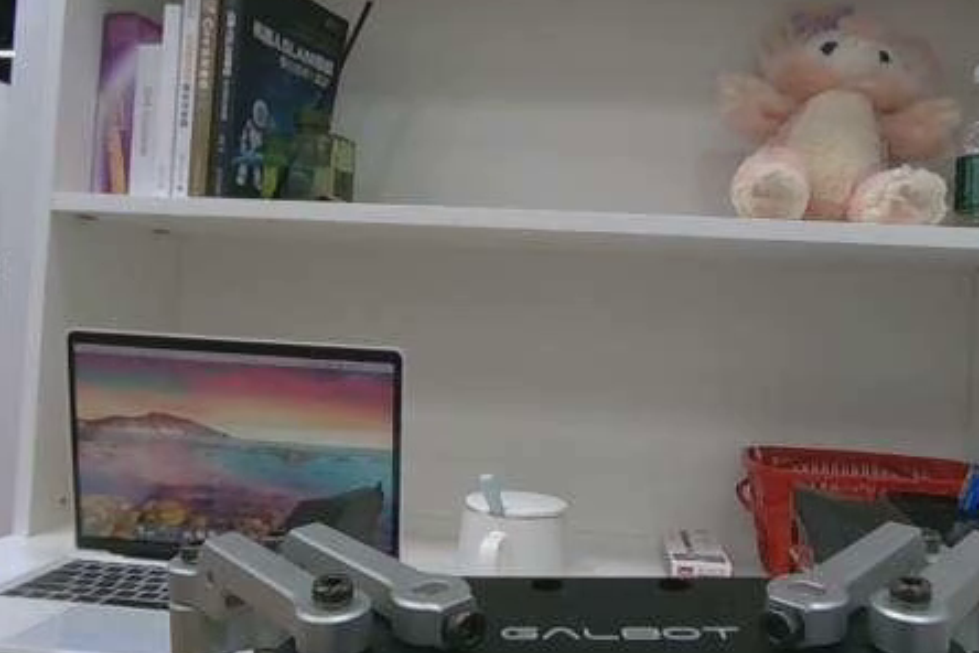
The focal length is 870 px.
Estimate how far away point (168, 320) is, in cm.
108.2
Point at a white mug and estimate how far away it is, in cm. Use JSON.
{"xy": [517, 541], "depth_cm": 66.9}
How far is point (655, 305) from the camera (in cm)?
101.1
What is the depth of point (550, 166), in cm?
103.7
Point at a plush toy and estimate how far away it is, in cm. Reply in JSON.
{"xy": [838, 109], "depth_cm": 87.8}
